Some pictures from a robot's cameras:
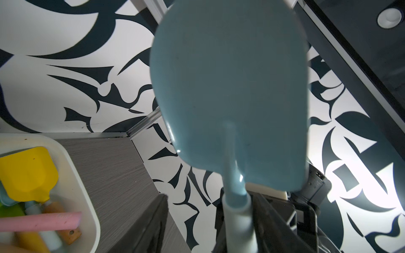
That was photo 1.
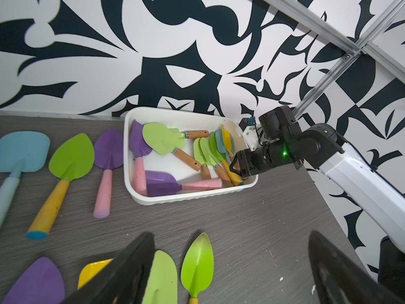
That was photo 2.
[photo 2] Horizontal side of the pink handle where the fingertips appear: right
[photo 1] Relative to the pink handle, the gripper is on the right.
